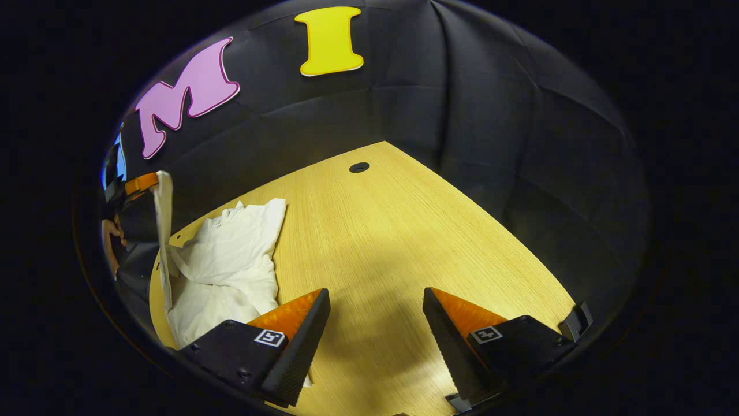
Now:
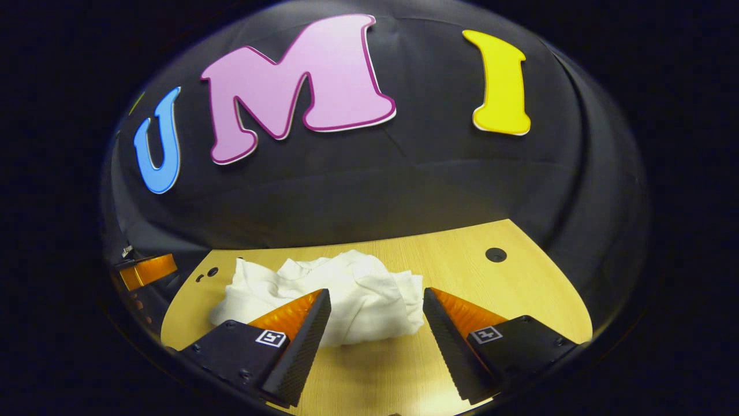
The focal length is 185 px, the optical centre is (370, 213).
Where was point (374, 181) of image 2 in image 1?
[240, 136]
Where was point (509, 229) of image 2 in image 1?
[381, 147]
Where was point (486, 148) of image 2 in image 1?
[322, 87]
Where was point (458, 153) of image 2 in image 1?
[295, 97]
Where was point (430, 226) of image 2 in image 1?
[301, 160]
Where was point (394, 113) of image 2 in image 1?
[238, 89]
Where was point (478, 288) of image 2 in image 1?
[333, 194]
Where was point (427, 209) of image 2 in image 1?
[289, 146]
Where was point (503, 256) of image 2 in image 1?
[366, 167]
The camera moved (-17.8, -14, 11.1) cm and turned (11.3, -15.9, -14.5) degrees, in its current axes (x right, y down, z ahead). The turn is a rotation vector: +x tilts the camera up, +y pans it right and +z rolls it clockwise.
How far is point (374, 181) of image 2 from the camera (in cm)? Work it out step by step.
Same point in image 1: (240, 136)
Lens distortion: too large to triangulate
Estimated depth ≈ 35.9 cm
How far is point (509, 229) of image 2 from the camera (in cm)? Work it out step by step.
Same point in image 1: (381, 147)
Lens distortion: too large to triangulate
Estimated depth ≈ 42.3 cm
